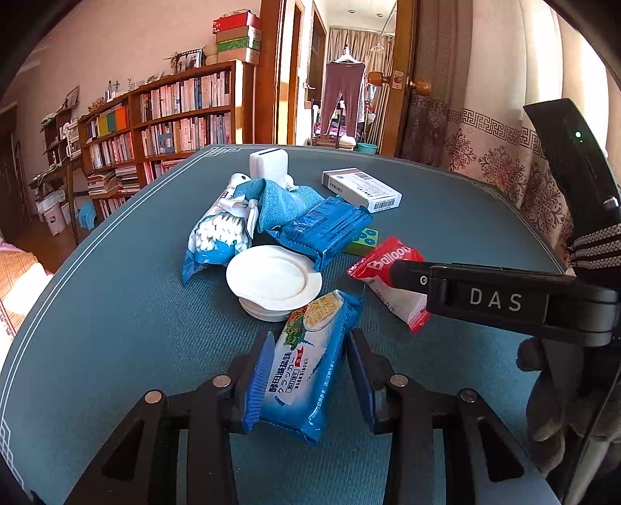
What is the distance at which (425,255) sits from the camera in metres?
0.230

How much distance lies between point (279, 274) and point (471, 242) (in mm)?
251

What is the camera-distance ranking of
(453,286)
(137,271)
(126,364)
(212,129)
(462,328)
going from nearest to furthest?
1. (453,286)
2. (126,364)
3. (462,328)
4. (137,271)
5. (212,129)

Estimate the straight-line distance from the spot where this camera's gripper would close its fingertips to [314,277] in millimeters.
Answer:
47

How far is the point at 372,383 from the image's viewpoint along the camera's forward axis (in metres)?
0.075

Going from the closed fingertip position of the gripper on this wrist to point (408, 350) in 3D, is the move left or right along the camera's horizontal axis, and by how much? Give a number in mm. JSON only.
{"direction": "right", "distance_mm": 67}

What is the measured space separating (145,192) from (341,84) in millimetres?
2567

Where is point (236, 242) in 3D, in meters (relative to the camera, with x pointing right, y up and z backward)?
(-0.057, 0.023, -0.173)

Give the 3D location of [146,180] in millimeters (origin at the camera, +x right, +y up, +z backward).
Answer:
(-1184, 665, -1309)

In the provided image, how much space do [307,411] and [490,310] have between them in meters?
0.083

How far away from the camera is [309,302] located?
0.485 ft

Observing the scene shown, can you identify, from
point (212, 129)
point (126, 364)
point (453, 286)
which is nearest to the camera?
point (453, 286)

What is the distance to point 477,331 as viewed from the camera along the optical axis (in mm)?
161

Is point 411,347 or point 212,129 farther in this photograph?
point 212,129

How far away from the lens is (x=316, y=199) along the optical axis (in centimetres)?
23.1

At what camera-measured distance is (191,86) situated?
92.2cm

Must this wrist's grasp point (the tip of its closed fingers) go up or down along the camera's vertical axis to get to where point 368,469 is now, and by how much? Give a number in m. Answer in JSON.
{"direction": "down", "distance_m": 0.070}

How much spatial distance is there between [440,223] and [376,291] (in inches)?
7.03

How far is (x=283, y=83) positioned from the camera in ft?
3.636

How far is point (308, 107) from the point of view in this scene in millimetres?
2442

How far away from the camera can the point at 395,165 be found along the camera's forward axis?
44.7 centimetres

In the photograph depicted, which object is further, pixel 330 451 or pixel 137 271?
pixel 137 271

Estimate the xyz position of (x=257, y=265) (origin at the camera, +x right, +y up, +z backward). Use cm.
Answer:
(-3.9, 0.5, -16.7)

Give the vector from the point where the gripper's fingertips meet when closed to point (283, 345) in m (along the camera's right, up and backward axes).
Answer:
(-0.015, -0.004, 0.007)

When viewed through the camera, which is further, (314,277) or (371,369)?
(314,277)

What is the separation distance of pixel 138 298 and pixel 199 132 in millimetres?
1372

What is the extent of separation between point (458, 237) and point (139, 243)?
39.0 cm
